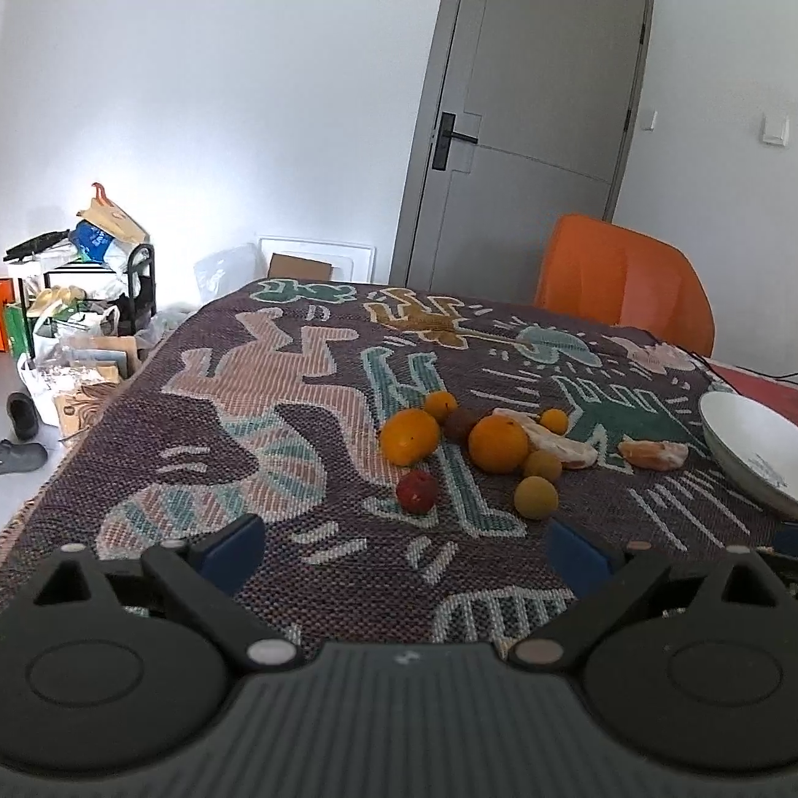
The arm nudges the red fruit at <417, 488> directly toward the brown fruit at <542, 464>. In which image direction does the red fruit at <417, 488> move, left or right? right
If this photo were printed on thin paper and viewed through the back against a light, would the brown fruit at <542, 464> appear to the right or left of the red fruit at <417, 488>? left
